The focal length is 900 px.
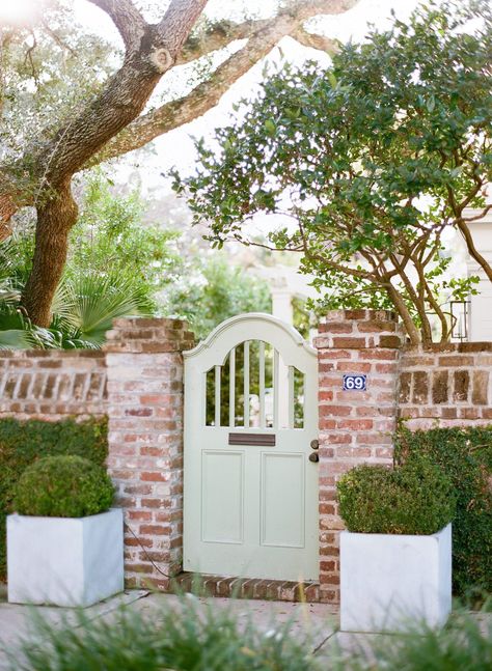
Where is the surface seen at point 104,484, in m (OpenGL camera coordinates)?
(-0.97, -1.02, -6.14)

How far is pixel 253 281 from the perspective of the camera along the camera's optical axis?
22.2m

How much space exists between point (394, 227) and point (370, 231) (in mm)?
313

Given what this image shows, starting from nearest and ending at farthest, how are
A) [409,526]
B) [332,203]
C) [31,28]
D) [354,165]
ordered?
[409,526]
[332,203]
[354,165]
[31,28]

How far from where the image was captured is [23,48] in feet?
34.0

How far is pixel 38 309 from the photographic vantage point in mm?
9641

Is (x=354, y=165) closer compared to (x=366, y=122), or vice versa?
(x=366, y=122)

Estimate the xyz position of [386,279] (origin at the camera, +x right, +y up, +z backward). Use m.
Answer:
(1.11, 0.44, -7.12)

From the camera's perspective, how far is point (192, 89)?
38.3ft

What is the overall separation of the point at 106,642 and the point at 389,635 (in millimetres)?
1073

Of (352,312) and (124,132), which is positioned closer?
(352,312)

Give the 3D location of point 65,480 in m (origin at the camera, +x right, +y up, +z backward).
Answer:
(-1.18, -0.95, -5.91)

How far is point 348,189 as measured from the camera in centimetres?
607

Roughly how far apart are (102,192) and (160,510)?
8.19 m

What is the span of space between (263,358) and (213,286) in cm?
1407

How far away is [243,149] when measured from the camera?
677 centimetres

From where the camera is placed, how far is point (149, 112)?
11391 millimetres

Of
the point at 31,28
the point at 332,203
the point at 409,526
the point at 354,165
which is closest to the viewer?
the point at 409,526

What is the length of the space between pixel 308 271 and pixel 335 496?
105 inches

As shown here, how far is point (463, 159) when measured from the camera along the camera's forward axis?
6391 mm

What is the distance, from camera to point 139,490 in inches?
253

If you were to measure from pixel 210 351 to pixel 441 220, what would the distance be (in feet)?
8.36
